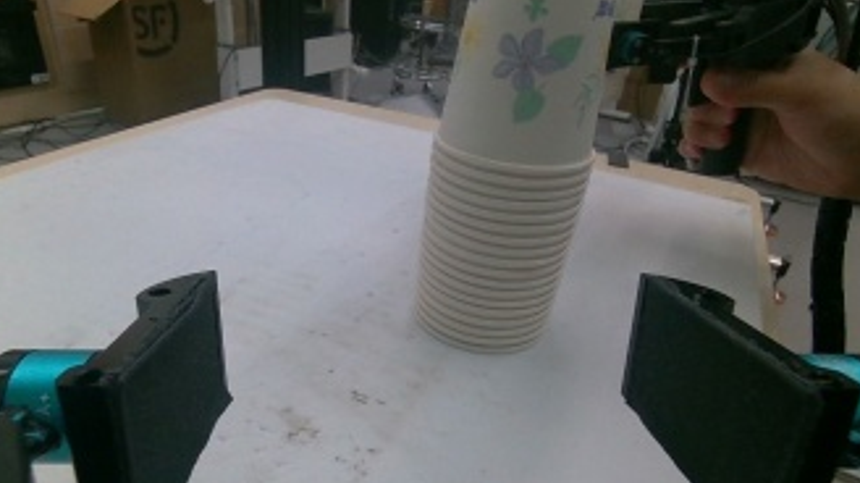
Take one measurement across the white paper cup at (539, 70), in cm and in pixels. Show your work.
Actual size ≈ 5.8 cm
Edge pixels: (458, 56), (602, 82)
Apparent size = √((602 − 458)² + (82 − 56)²) = 146 px
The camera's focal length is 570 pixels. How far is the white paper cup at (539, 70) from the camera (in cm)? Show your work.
Distance = focal length × actual size ÷ apparent size = 570 × 5.8 ÷ 146 = 22.6 cm
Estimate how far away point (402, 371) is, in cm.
26.4
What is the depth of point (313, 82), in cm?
272.7
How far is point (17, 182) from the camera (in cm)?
41.4
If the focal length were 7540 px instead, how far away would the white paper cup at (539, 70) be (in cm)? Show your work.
Distance = focal length × actual size ÷ apparent size = 7540 × 5.8 ÷ 146 = 299.5 cm
